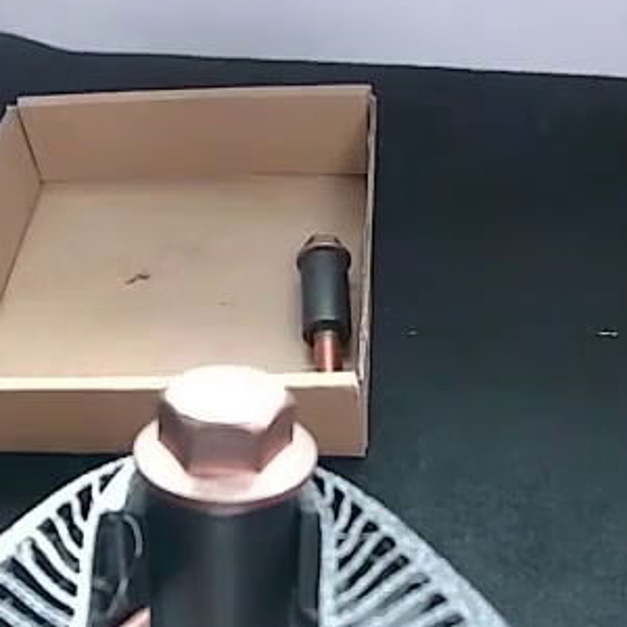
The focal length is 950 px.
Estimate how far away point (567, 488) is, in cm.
30.6
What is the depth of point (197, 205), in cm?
41.3
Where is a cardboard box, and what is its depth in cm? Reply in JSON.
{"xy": [128, 235], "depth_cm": 40.7}
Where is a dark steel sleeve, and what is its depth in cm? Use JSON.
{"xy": [220, 569], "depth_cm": 11.8}
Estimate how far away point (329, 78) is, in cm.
46.7
